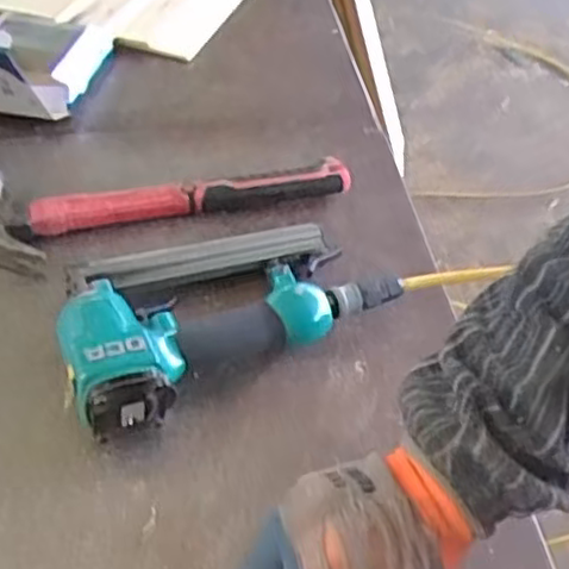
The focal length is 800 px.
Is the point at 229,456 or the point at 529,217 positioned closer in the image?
the point at 229,456

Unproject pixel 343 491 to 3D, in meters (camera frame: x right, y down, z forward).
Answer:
(0.031, 0.109, 0.423)

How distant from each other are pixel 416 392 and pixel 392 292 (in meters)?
0.20

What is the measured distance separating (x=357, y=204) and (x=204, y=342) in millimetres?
232

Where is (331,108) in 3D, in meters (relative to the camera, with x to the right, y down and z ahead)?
(0.052, -0.195, 0.884)

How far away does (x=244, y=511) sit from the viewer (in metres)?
0.53

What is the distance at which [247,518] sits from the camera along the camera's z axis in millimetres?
522

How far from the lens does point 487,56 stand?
2.44 meters

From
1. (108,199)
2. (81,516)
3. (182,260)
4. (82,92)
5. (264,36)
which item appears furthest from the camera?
(264,36)

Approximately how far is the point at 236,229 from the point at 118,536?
30.2 cm

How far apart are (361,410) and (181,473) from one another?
141 millimetres

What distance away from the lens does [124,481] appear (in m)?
0.53

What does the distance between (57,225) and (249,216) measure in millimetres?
165

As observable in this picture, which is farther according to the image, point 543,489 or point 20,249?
point 20,249

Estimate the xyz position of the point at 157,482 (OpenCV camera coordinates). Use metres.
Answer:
(-0.083, 0.130, 0.531)

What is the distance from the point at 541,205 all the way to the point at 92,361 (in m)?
1.53

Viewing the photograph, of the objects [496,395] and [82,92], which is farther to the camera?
[82,92]

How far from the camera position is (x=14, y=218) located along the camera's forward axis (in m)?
0.68

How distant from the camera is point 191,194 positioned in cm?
71.6

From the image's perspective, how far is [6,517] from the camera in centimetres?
51.8

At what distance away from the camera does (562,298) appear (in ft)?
1.32

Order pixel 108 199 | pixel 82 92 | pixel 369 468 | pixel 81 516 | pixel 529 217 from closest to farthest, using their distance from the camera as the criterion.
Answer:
pixel 369 468
pixel 81 516
pixel 108 199
pixel 82 92
pixel 529 217

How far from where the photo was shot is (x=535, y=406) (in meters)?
0.41
